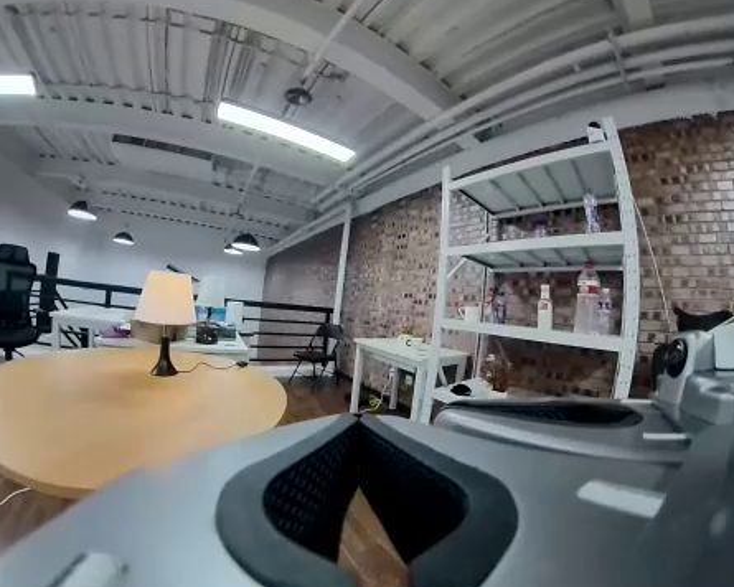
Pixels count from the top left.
Which sits in front relative to the camera, the spot at 258,155 or the spot at 449,310?
The spot at 449,310.
Compute the norm of the vector from the spot at 352,190 to the spot at 399,76.
1.80 m.
What's the length of the vector from the spot at 258,155 to the spot at 325,126?
0.89 m.
Which of these two is further from the camera: the spot at 352,190, the spot at 157,295?
The spot at 352,190.
Using depth, how far is the spot at 157,295 from the spot at 170,160?
3.13 m.
What's the camera's distance to the spot at 399,76?
1.40 m.
